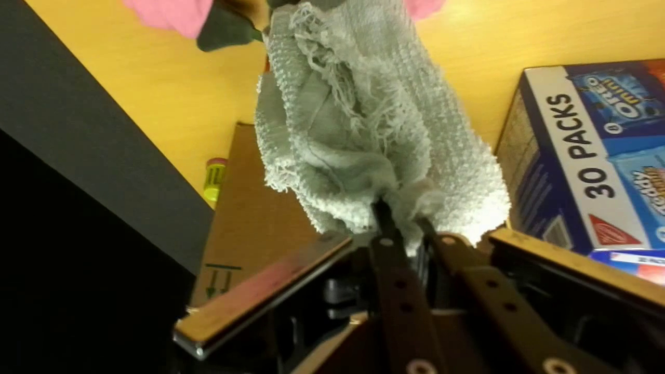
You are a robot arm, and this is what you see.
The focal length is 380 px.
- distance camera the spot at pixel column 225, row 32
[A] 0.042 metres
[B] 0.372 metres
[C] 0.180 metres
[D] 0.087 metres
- B
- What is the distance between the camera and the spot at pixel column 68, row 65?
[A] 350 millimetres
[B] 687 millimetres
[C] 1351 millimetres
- C
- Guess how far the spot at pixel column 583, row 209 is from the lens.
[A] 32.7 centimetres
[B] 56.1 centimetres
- A
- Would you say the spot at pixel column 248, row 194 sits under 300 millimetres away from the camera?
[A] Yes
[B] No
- B
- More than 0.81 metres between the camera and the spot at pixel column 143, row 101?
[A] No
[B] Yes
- A
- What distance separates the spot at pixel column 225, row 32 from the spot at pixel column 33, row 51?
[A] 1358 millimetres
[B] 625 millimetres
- A
